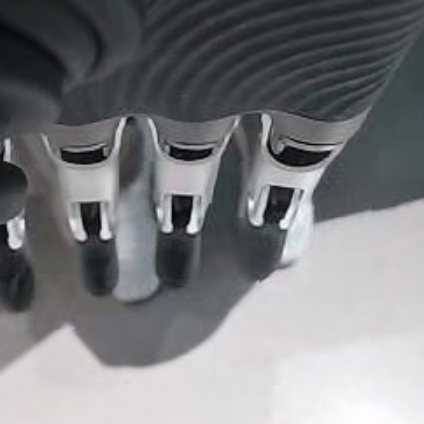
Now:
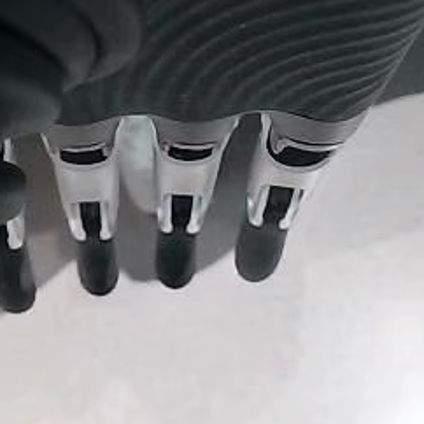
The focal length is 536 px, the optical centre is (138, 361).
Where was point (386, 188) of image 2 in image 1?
[351, 294]
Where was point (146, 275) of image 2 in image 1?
[116, 362]
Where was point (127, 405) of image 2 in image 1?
out of view
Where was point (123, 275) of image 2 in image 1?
[93, 360]
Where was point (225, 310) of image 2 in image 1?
[194, 403]
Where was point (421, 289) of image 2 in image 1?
[386, 395]
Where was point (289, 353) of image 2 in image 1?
out of view
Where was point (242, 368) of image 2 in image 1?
out of view
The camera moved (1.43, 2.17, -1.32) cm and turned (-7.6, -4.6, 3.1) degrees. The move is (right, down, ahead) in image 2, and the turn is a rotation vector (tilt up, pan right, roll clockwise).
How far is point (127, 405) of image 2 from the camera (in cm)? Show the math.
In image 1: out of view, so can't triangulate
Estimated depth ~ 64.2 cm
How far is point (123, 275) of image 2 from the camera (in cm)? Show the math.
In image 1: (93, 360)
Lens distortion: small
Without the rotation = (93, 360) rotated by (7.6, 4.6, -3.1) degrees = (134, 290)
Disparity in y = 290 - 275 = 15 px
Pixels from centre = 290 - 361 = -71 px
Depth = (focal length * move down - pixels from centre * move ahead) / disparity = (536 * 2.17 - (-71) * (-1.32)) / 15 = (1163.12 - 93.72) / 15 = 1069.4 / 15 = 71.3 cm
